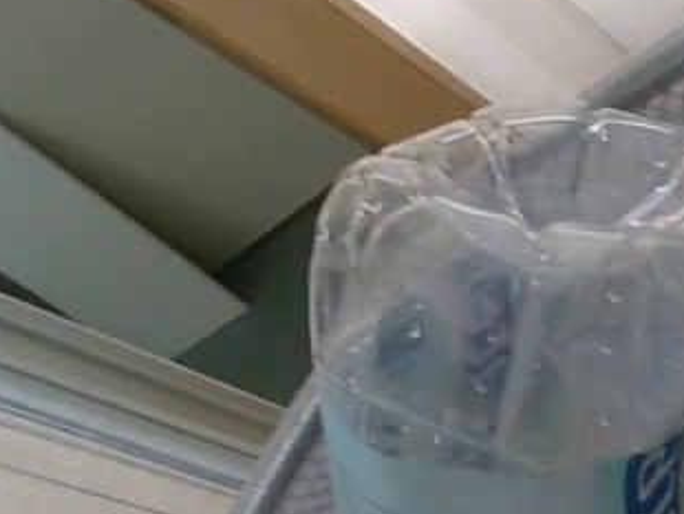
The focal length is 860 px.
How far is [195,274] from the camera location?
9.005 ft

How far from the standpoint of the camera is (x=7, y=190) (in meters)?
2.519

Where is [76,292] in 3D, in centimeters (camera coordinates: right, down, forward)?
(-80.3, 11.0, 273.3)

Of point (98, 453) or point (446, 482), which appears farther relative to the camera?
point (98, 453)

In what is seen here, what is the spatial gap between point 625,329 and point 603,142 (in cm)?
2.4

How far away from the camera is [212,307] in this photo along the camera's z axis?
110.99 inches

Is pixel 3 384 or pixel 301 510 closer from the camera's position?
pixel 301 510

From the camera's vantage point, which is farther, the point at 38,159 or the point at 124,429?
the point at 38,159

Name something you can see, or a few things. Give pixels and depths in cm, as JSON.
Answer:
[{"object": "blue-and-white labelled bottle", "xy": [552, 486], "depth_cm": 9.1}]

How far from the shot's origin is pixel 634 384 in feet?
0.288

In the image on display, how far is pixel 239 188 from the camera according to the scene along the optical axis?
2.563m

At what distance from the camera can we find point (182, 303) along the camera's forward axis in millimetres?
2793

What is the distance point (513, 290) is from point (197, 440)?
17.36 inches

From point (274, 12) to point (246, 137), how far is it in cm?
206.3

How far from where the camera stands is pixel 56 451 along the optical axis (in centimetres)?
46.2

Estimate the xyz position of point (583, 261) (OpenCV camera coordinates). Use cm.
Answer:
(2.4, 0.0, 8.4)

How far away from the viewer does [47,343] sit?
47.1 cm

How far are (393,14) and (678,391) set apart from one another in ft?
1.002
